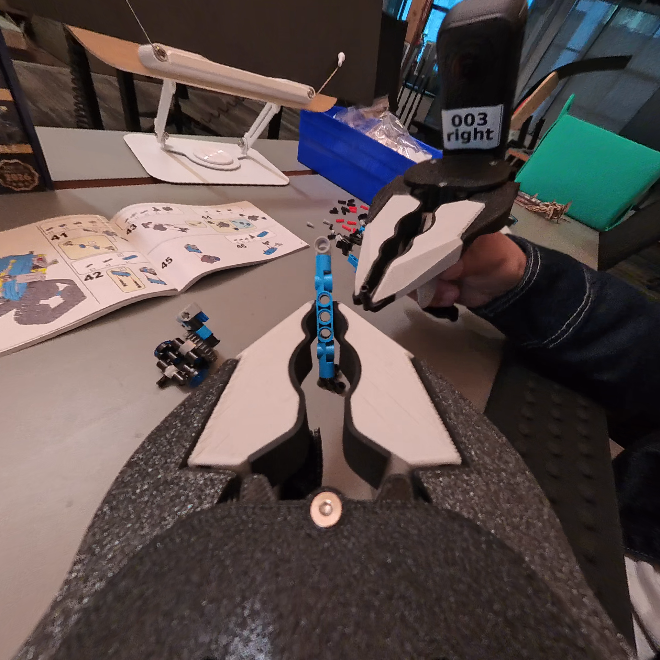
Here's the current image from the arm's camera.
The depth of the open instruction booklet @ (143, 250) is 273 mm.
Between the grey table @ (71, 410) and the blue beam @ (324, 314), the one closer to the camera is the blue beam.
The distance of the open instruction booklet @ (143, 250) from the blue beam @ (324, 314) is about 245 mm.
